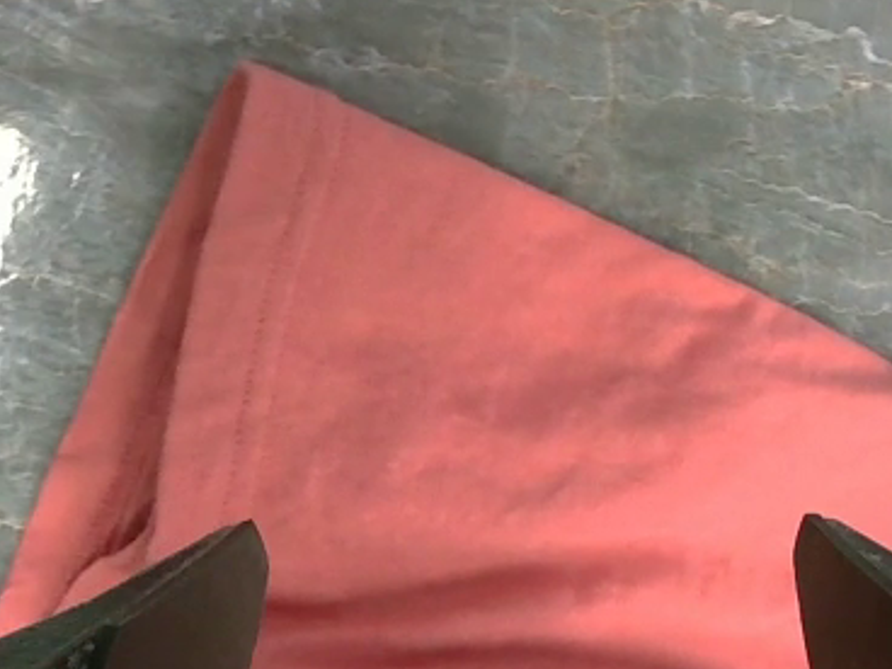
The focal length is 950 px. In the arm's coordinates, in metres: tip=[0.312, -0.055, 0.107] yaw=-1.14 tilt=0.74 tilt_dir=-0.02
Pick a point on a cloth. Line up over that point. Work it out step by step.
Cloth: pixel (527, 449)
Where the gripper would land: (397, 432)
Offset right in the image ≈ 0.035 m
Offset up in the image ≈ -0.008 m
Image right, in the arm's axes = (cos(yaw), sin(yaw)) = (cos(-1.14), sin(-1.14)) = (0.418, -0.909)
Image up, in the arm's axes = (-sin(yaw), cos(yaw)) = (0.909, 0.418)
Move = offset right * image right + offset up * image up = 0.035 * (0.418, -0.909) + (-0.008) * (0.909, 0.418) = (0.007, -0.035) m
Goal = tip + move = (0.312, -0.055) + (0.007, -0.035) = (0.319, -0.090) m
Distance to move = sqrt(0.007^2 + (-0.035)^2) = 0.036 m
Already lined up (within 0.02 m)? 0.036 >= 0.02, so no
